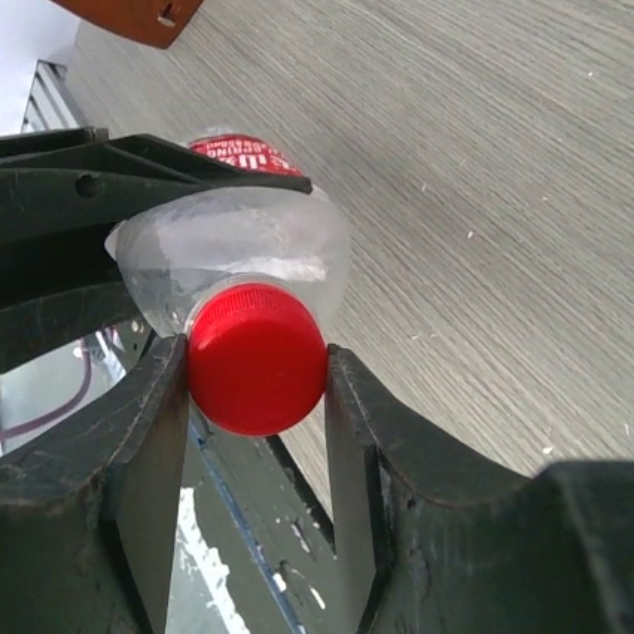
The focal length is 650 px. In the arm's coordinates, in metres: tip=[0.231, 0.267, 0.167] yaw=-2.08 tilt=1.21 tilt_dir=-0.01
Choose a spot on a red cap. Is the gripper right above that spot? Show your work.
Red cap: at (255, 340)
Spot straight below the gripper: (578, 347)
Offset right in the picture: about 0.016 m, after correcting for the viewing angle (in raw pixels, the point is left of the landing spot)
Offset up in the picture: about 0.003 m
Picture right, in the arm's axes = (cos(yaw), sin(yaw)) = (cos(-2.08), sin(-2.08)) = (-0.487, -0.873)
Picture up, in the arm's axes = (-sin(yaw), cos(yaw)) = (0.873, -0.487)
Move = offset right * picture right + offset up * picture up = 0.016 * (-0.487, -0.873) + 0.003 * (0.873, -0.487) = (-0.005, -0.015) m
Goal = tip + move = (0.231, 0.267) + (-0.005, -0.015) = (0.226, 0.252) m
Distance to move = sqrt((-0.005)^2 + (-0.015)^2) = 0.016 m
Lined up (within 0.02 m)? 0.016 < 0.02, so yes
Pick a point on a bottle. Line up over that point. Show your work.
Bottle: at (232, 256)
Spot straight below the gripper: (578, 347)
Offset right in the picture: about -0.031 m
Offset up in the picture: about 0.026 m
Picture right, in the arm's axes = (cos(yaw), sin(yaw)) = (cos(-2.08), sin(-2.08)) = (-0.487, -0.873)
Picture up, in the arm's axes = (-sin(yaw), cos(yaw)) = (0.873, -0.487)
Move = offset right * picture right + offset up * picture up = -0.031 * (-0.487, -0.873) + 0.026 * (0.873, -0.487) = (0.038, 0.014) m
Goal = tip + move = (0.231, 0.267) + (0.038, 0.014) = (0.269, 0.281) m
Distance to move = sqrt(0.038^2 + 0.014^2) = 0.040 m
Lined up already (within 0.02 m)? 0.040 >= 0.02, so no
